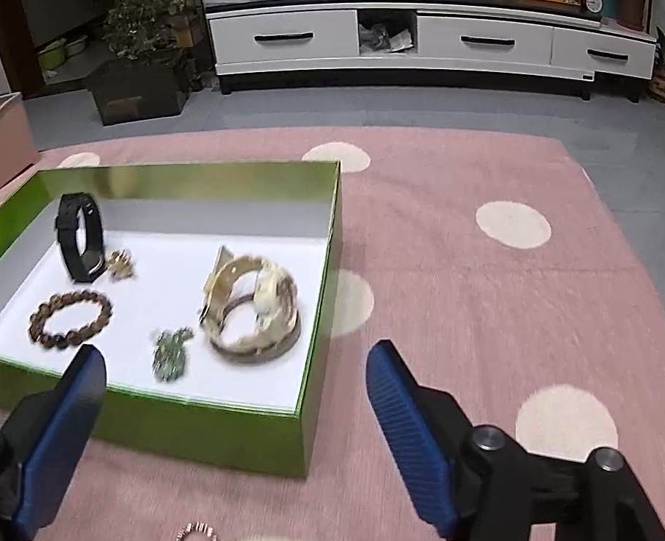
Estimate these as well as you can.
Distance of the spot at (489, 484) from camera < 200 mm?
Yes

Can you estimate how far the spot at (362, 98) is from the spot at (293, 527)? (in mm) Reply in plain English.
Straight-line distance, the spot at (293, 527) to the spot at (362, 98): 1717 mm.

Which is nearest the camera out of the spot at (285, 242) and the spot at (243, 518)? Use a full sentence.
Depth-wise, of the spot at (285, 242) and the spot at (243, 518), the nearer is the spot at (243, 518).

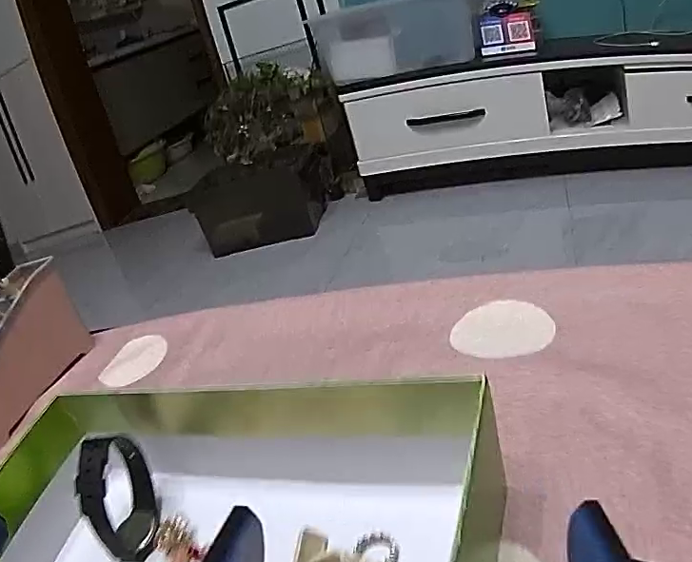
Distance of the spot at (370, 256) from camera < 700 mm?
No

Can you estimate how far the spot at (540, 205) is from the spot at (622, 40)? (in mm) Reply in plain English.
Straight-line distance, the spot at (622, 40) to the spot at (540, 205): 617 mm.

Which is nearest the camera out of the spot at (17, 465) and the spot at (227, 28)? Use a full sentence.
Depth-wise, of the spot at (17, 465) and the spot at (227, 28), the nearer is the spot at (17, 465).

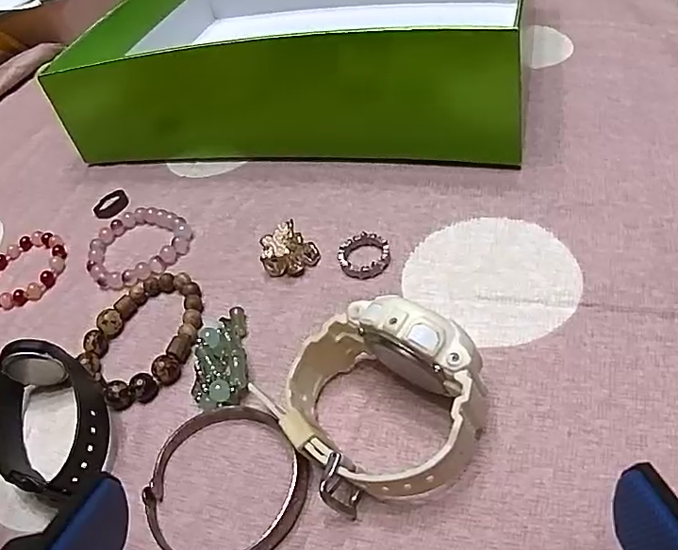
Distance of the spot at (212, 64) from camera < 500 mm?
Yes

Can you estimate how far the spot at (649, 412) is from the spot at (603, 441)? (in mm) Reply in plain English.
Straight-line distance, the spot at (603, 441) to the spot at (649, 412): 20 mm.

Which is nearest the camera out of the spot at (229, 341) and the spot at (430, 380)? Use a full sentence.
Depth-wise, of the spot at (229, 341) and the spot at (430, 380), the nearer is the spot at (430, 380).

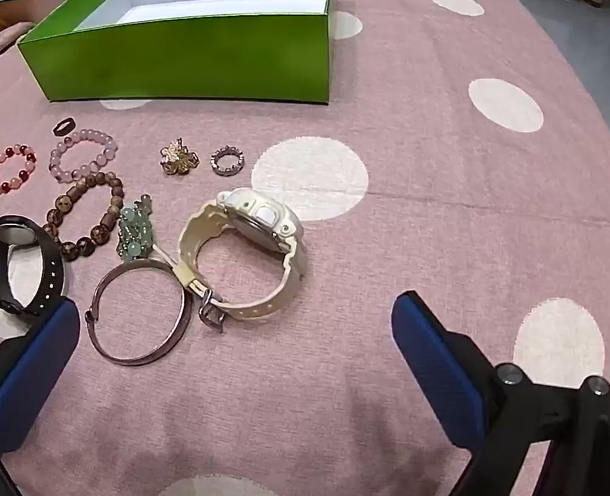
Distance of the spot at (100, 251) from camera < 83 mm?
No

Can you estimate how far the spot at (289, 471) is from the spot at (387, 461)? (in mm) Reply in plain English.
Straight-line distance, the spot at (387, 461) to the spot at (289, 471): 45 mm.

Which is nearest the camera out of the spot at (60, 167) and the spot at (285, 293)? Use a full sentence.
Depth-wise, of the spot at (60, 167) and the spot at (285, 293), the nearer is the spot at (285, 293).

